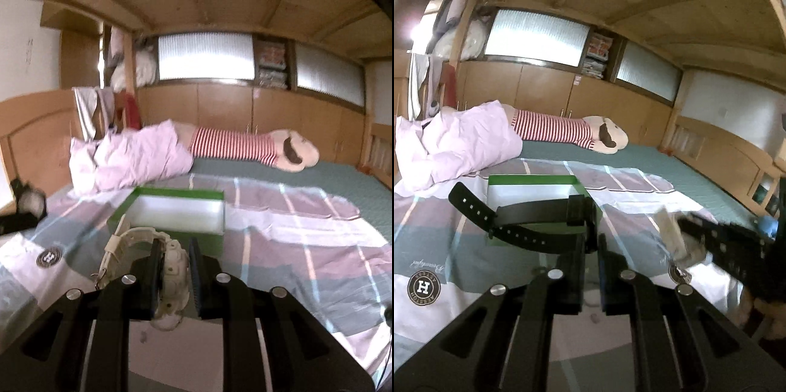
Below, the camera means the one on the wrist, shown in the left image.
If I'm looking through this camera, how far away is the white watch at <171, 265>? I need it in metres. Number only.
0.099
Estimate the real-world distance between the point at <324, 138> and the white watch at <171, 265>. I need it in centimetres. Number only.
151.9
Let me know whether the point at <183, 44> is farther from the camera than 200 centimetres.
No
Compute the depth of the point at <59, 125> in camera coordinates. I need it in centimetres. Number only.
59.4
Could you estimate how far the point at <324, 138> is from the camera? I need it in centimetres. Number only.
112.4
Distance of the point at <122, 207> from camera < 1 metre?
Yes
